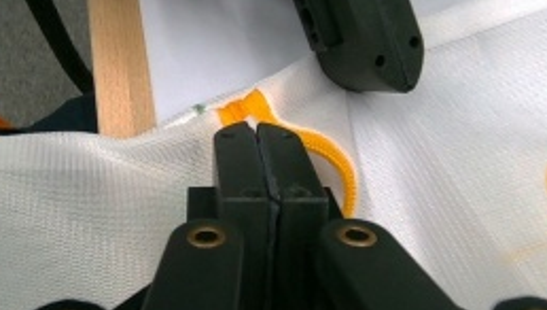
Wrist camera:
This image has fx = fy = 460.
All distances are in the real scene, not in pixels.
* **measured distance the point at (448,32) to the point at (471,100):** 0.9 inches
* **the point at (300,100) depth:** 5.2 inches
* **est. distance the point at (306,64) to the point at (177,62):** 1.6 inches
